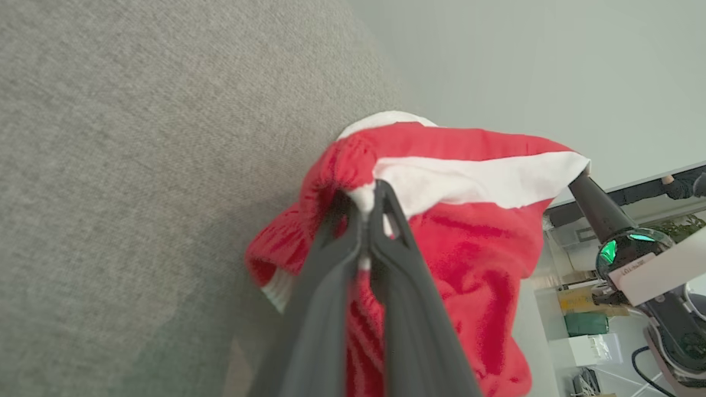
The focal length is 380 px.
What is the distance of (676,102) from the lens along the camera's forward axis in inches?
32.88

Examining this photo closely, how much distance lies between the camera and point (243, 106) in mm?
154

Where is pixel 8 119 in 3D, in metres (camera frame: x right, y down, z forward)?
(-0.084, -0.019, 0.087)

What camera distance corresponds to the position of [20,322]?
81mm

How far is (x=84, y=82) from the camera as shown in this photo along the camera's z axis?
10.3 cm

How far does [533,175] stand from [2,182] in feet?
0.85

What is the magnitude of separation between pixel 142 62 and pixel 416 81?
694 mm

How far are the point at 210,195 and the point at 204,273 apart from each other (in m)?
0.03

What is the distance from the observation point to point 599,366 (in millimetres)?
2672

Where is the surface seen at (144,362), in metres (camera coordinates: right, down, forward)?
(-0.055, 0.043, 0.100)

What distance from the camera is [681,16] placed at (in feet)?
2.15

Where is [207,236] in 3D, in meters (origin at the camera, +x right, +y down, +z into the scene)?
(-0.048, 0.012, 0.124)

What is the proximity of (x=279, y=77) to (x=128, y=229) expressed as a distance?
0.345 feet

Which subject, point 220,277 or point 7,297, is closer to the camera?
point 7,297

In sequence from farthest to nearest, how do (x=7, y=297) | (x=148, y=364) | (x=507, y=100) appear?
(x=507, y=100) → (x=148, y=364) → (x=7, y=297)

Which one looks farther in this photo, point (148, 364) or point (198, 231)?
point (198, 231)

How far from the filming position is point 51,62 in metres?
0.10

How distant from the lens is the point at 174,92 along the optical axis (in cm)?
12.8

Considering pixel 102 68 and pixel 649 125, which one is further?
pixel 649 125

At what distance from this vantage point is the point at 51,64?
97mm

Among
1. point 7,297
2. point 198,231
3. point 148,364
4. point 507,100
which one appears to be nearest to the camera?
point 7,297

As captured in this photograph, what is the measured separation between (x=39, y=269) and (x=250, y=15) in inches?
5.53

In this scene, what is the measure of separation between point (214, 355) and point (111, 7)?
0.12 metres
